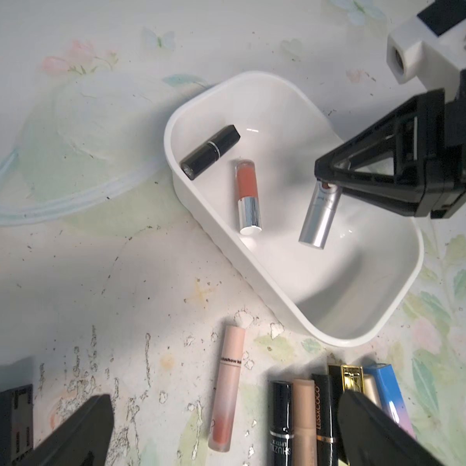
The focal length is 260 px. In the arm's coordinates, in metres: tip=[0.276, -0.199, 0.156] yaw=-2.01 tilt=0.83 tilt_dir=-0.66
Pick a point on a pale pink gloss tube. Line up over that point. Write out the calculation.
Pale pink gloss tube: at (229, 366)
Spot straight below the gripper: (185, 367)
Error right in the picture ~ 0.037 m
Error up in the picture ~ 0.001 m
Picture right, in the arm's axes = (cos(yaw), sin(yaw)) = (cos(-2.01), sin(-2.01)) = (-0.425, -0.905)
Picture up, in the arm's axes = (-sin(yaw), cos(yaw)) = (0.905, -0.425)
Move = error right * picture right + error up * picture up = 0.037 * (-0.425, -0.905) + 0.001 * (0.905, -0.425) = (-0.015, -0.034) m
Target = tip + move = (0.276, -0.199) + (-0.015, -0.034) = (0.261, -0.233) m
Length of the move = sqrt((-0.015)**2 + (-0.034)**2) = 0.037 m
Already lined up (within 0.02 m)? 0.037 >= 0.02, so no
